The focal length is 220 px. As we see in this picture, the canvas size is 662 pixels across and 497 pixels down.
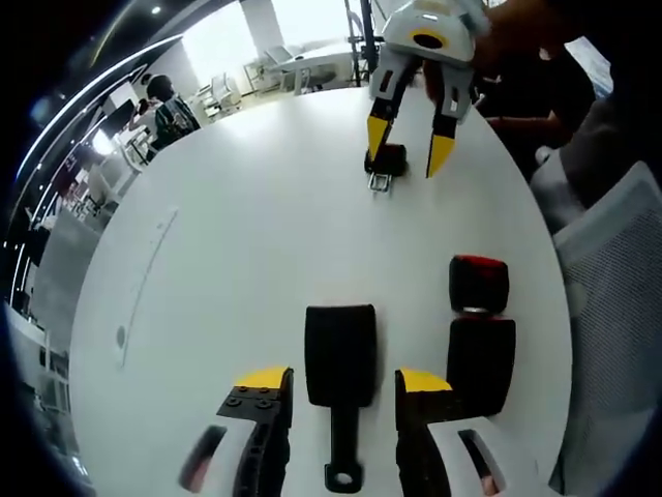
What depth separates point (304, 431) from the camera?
0.137 meters

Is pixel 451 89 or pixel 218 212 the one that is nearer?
pixel 451 89

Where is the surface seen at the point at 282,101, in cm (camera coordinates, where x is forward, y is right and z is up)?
(44.2, -15.5, 42.2)

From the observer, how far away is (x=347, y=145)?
288mm

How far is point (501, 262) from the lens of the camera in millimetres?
147

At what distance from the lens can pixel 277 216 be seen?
23.9 cm

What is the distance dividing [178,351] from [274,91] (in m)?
3.682

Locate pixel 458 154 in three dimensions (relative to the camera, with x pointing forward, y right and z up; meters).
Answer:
(0.255, 0.166, 0.157)

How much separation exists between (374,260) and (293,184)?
14.8 cm

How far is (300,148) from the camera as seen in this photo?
0.989ft

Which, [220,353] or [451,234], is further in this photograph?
[451,234]

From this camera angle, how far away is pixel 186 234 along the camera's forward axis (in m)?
0.256

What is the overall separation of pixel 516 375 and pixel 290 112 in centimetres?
57.0

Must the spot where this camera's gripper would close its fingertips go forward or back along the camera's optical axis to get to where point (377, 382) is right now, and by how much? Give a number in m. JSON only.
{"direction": "forward", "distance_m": 0.034}

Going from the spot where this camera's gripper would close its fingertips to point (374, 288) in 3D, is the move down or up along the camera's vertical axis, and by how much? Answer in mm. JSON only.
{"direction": "up", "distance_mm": 38}

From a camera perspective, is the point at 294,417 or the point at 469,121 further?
the point at 469,121

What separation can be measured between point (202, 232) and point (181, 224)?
0.066 meters

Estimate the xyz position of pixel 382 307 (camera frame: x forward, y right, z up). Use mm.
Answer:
(177, 32, -35)

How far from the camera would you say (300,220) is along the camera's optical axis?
9.10 inches

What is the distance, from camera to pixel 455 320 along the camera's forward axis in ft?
0.470

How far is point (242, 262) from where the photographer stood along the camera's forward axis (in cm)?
21.7

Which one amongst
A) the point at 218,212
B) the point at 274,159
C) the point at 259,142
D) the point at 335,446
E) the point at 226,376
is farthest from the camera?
the point at 259,142

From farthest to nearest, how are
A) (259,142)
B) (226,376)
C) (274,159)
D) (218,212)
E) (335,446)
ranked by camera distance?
(259,142) → (274,159) → (218,212) → (226,376) → (335,446)

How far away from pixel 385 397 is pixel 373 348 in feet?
0.144

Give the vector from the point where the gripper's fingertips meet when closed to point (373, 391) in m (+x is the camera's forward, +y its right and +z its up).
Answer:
(0.031, 0.020, -0.038)

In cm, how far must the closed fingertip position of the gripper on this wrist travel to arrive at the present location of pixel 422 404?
5.5

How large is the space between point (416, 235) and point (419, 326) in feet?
0.287
